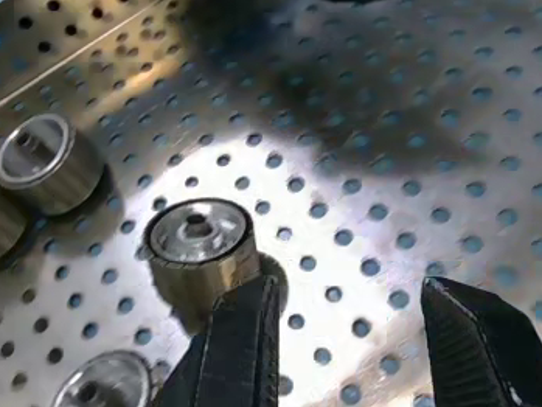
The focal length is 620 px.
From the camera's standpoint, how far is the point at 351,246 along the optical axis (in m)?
0.201

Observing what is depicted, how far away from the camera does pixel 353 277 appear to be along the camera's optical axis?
195mm

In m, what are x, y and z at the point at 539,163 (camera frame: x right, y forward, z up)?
(0.088, 0.198, 0.013)

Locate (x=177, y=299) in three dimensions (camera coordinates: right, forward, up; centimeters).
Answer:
(-2.8, 18.5, -2.9)

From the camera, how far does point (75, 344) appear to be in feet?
0.675

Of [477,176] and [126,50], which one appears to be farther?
[126,50]

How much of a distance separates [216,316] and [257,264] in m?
0.111

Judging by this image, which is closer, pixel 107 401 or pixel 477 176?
pixel 107 401

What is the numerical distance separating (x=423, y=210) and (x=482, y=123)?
1.58 inches

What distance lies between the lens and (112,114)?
265mm

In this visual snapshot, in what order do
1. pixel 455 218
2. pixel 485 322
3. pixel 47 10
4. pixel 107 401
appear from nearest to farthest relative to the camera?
pixel 485 322 → pixel 107 401 → pixel 455 218 → pixel 47 10

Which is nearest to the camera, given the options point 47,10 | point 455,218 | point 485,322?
point 485,322

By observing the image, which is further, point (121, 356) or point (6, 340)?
point (6, 340)

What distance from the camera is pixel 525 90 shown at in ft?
0.709

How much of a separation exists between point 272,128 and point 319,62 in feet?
0.123

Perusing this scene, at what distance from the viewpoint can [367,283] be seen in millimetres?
193

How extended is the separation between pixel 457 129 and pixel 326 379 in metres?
0.099

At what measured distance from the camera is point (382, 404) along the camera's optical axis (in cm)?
17.1

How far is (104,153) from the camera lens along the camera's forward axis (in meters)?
0.254

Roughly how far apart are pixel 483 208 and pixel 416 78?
63 mm

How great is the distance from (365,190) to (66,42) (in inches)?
6.52

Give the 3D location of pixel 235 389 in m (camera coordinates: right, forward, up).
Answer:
(-0.004, 0.069, -0.021)

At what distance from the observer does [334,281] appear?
196mm
